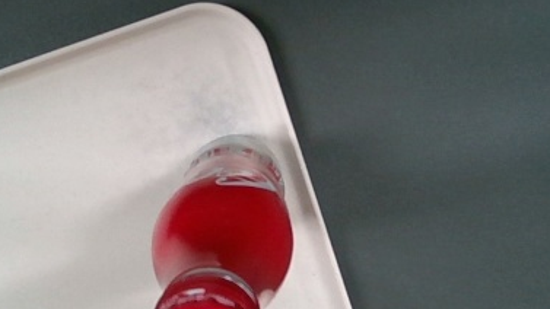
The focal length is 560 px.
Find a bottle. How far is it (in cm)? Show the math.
Position in the image: (223, 232)
Edges: (155, 267), (285, 274)
Span in the image = sqrt((285 - 155)^2 + (274 - 267)^2) = 130 px
Physical span: about 4.5 cm
Distance = focal length * physical span / span in the image = 560 * 4.5 / 130 = 19.4 cm
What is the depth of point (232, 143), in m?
0.301
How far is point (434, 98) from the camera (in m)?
0.305
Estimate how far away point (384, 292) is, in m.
0.320
